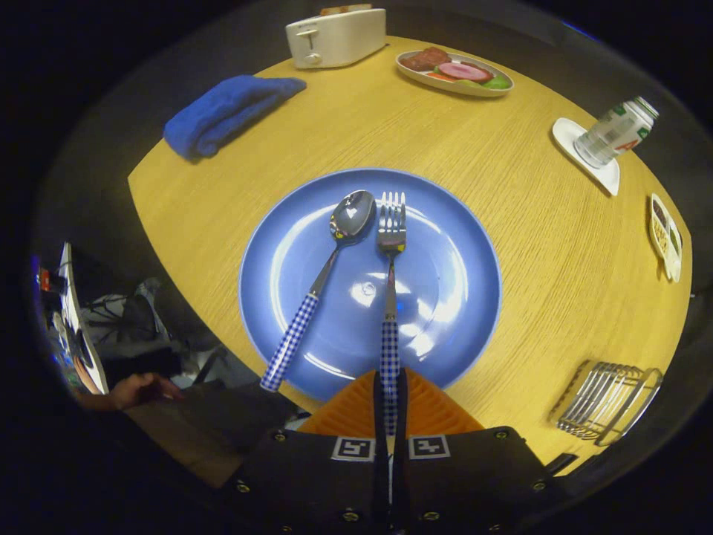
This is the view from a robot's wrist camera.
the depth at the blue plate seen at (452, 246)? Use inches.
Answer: About 7.5 inches from the camera.
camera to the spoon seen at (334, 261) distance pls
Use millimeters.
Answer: Approximately 199 millimeters.
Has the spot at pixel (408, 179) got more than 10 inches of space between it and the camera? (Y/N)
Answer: N.
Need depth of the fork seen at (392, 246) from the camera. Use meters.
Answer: The camera is 0.179 meters from the fork seen at (392, 246).
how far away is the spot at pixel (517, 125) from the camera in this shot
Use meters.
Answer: Close to 0.231 meters.
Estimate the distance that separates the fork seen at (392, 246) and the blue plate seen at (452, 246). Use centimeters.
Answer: approx 5.4 centimeters
